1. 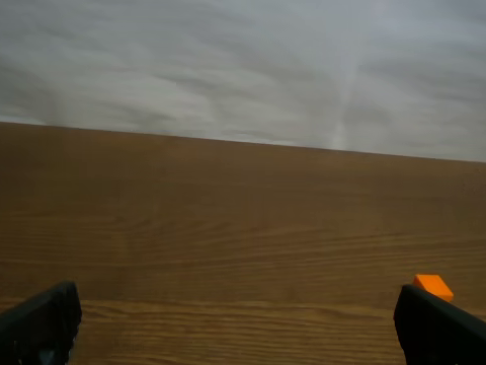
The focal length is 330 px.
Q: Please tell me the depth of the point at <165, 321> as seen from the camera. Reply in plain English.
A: In this image, the depth of the point at <165, 321> is roughly 281 mm.
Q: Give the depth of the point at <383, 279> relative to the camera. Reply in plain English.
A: Looking through the camera, the point at <383, 279> is about 364 mm away.
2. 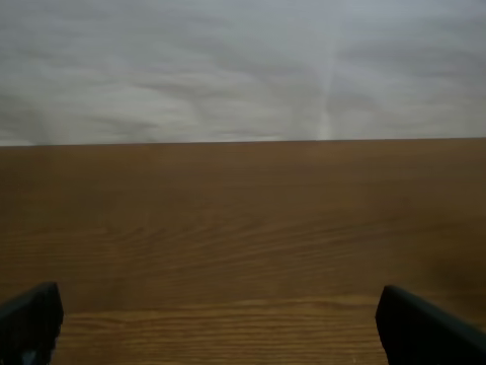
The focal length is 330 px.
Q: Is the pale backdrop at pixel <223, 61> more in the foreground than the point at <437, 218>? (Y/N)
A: N
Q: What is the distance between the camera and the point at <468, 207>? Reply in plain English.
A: From where the picture was taken, the point at <468, 207> is about 482 mm away.
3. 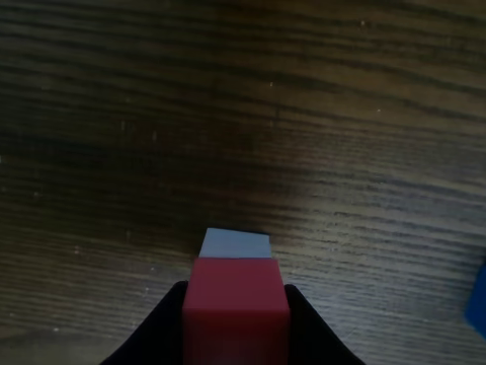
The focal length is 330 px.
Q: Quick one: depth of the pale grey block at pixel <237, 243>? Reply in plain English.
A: The range from the camera to the pale grey block at pixel <237, 243> is 122 mm.
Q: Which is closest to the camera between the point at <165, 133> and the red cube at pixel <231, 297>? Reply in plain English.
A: Of the point at <165, 133> and the red cube at pixel <231, 297>, the one in front from the camera's view is the red cube at pixel <231, 297>.
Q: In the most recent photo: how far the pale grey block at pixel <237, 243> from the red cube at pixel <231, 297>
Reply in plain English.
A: Straight-line distance, the pale grey block at pixel <237, 243> to the red cube at pixel <231, 297>: 42 mm.
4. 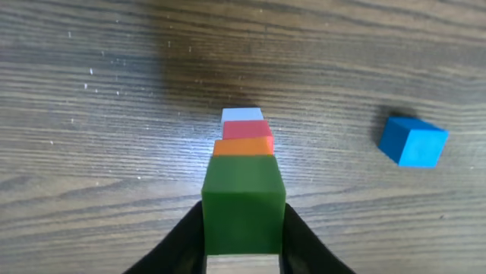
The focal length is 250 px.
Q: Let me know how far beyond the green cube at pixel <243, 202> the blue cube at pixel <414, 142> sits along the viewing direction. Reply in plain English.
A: From the camera, the blue cube at pixel <414, 142> is more distant than the green cube at pixel <243, 202> by 79 mm.
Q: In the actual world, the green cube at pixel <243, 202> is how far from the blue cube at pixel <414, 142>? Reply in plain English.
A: The distance of the green cube at pixel <243, 202> from the blue cube at pixel <414, 142> is about 137 mm.
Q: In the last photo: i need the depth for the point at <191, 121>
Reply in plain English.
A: The point at <191, 121> lies at roughly 175 mm from the camera.
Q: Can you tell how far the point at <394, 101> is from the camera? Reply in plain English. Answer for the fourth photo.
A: The photo places the point at <394, 101> at a depth of 175 mm.
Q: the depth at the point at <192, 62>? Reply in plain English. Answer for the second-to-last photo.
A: The point at <192, 62> lies at roughly 123 mm from the camera.
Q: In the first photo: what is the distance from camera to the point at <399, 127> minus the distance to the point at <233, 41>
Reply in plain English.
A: Relative to the camera, the point at <399, 127> is deeper than the point at <233, 41> by 101 mm.
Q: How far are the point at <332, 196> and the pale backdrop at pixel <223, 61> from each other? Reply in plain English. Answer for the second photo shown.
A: The Euclidean distance from the point at <332, 196> to the pale backdrop at pixel <223, 61> measures 298 mm.
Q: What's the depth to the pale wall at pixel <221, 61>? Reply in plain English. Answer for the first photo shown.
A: From the lens, the pale wall at pixel <221, 61> is about 576 mm away.
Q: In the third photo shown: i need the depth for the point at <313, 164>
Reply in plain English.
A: The point at <313, 164> sits 131 mm from the camera.
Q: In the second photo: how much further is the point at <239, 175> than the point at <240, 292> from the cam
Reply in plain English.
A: The front-to-back separation from the point at <240, 292> back to the point at <239, 175> is 209 mm.
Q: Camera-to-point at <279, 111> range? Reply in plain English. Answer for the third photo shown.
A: The depth of the point at <279, 111> is 127 mm.
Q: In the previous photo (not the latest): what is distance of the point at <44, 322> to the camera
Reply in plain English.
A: From the lens, the point at <44, 322> is about 148 mm away.
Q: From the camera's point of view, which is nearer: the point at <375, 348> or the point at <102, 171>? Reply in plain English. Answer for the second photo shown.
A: For the point at <375, 348> versus the point at <102, 171>, closer to the camera is the point at <375, 348>.
